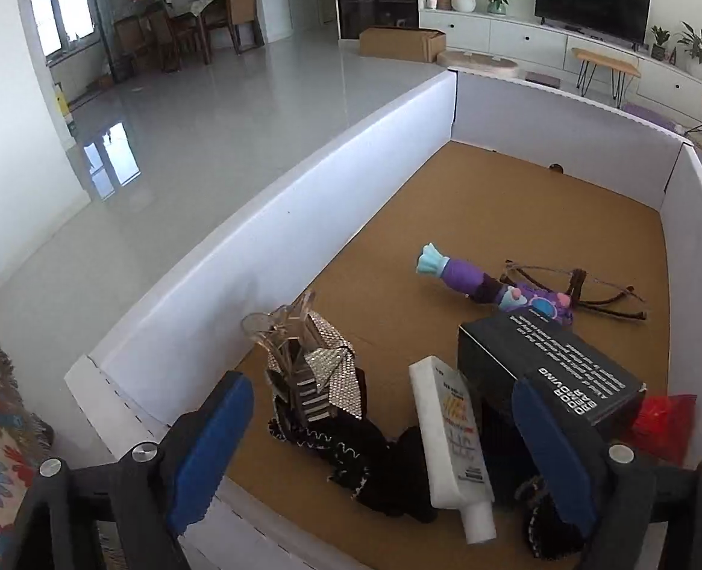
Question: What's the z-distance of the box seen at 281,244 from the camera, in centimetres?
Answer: about 24.8 centimetres

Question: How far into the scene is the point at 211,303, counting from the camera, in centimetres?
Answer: about 20.9 centimetres

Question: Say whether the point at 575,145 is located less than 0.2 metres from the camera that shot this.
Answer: nope

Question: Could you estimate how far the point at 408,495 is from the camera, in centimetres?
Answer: about 16.5 centimetres

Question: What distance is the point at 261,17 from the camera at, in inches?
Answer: about 131.2 inches

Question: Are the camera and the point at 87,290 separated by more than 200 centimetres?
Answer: nope

